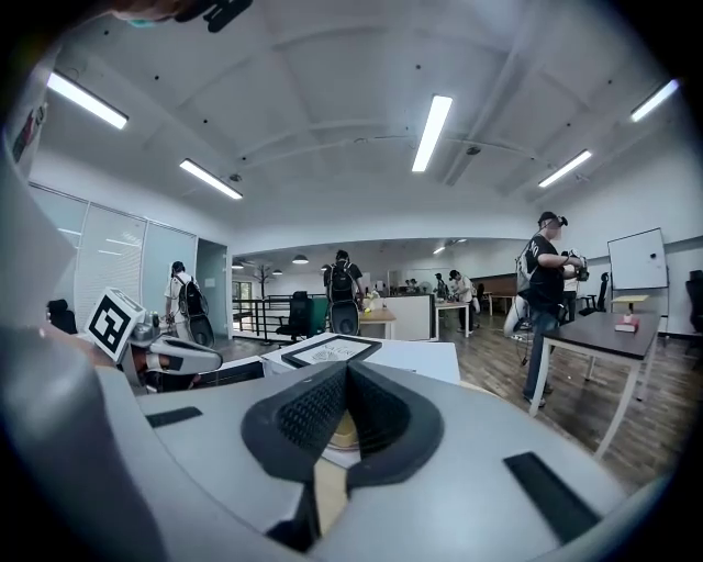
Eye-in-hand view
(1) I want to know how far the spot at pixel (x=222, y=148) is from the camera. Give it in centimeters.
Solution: 208.2 centimeters
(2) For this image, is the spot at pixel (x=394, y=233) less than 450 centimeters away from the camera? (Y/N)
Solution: Y
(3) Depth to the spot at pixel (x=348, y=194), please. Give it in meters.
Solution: 3.414 meters
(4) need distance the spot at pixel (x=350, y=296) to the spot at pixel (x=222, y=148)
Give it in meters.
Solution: 3.489 meters
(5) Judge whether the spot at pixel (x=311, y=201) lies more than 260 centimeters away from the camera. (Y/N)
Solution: Y
